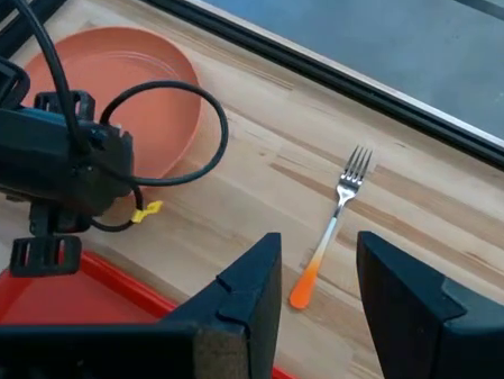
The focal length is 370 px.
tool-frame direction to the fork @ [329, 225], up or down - down
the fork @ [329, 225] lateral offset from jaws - right by 4.0 cm
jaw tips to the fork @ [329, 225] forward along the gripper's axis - 29.7 cm
